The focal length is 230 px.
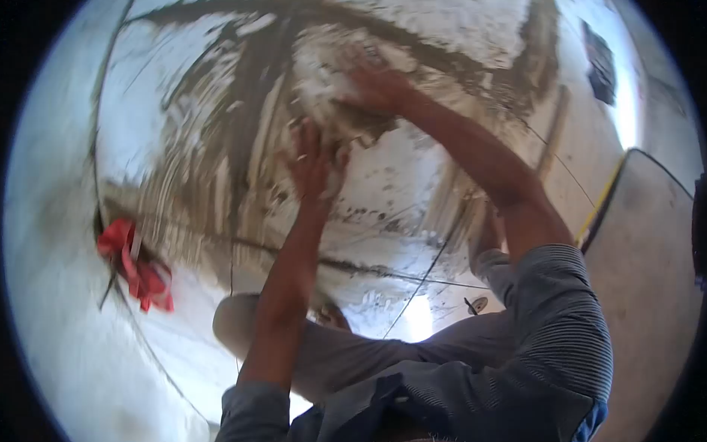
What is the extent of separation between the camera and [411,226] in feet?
1.712

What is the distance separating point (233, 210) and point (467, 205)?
1.777ft

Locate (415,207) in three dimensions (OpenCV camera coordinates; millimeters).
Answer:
(137, -30, 500)

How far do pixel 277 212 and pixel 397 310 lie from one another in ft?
1.498

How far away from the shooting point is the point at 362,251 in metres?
0.542

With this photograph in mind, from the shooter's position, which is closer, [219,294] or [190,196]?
[190,196]

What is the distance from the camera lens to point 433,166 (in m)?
0.463

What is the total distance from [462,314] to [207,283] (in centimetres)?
83.0

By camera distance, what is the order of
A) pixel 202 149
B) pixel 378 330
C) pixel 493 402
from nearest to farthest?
pixel 493 402
pixel 202 149
pixel 378 330

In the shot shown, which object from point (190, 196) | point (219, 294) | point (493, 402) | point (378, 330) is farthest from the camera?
point (378, 330)

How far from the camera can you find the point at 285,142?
40.2 cm

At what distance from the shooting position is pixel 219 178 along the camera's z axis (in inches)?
16.28

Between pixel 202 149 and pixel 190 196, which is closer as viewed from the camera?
pixel 202 149

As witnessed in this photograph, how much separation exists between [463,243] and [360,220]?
296 millimetres

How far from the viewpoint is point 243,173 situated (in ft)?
1.373

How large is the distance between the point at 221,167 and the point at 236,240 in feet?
0.572

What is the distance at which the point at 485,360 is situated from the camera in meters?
0.248

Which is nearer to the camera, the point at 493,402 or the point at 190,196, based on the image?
the point at 493,402

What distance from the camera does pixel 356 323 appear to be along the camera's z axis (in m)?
0.665

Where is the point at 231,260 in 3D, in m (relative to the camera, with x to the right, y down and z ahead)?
(-0.304, 0.096, 0.512)

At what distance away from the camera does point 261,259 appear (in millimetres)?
520

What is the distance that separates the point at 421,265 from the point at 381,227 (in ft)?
0.558

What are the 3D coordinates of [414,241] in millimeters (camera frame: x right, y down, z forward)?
(147, 49, 543)
